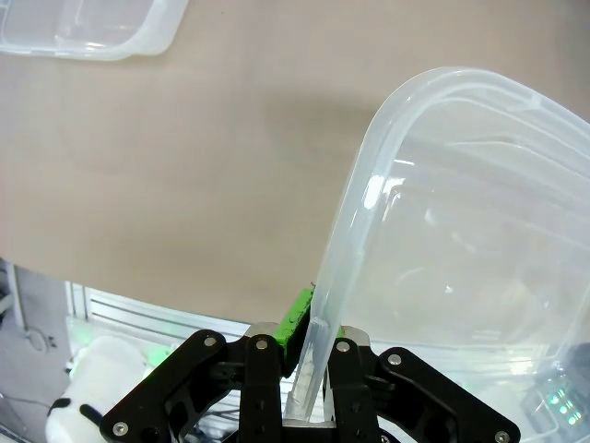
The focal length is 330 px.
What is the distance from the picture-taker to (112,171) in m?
0.315

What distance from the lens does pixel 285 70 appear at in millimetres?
321

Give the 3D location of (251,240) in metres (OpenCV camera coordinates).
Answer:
(-0.039, 0.012, 0.356)

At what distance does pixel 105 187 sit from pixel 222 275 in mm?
160

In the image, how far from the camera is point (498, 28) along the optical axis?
1.124ft

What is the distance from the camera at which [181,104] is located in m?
0.311

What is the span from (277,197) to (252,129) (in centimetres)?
7.6

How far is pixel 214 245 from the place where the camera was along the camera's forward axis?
0.351 m

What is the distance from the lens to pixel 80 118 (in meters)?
0.296

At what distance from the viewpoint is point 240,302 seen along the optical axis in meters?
0.372

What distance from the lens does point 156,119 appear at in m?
0.311

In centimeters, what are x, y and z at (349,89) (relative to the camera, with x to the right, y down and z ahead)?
(6.7, -15.0, 33.6)

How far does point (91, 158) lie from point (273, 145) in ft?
0.642

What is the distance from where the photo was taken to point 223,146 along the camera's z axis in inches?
12.93

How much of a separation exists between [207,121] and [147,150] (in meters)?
0.070

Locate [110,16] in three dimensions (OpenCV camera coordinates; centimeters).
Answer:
(-19.1, -22.9, 27.2)

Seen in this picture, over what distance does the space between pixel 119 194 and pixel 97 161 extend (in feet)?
0.142

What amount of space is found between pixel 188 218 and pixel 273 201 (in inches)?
3.58
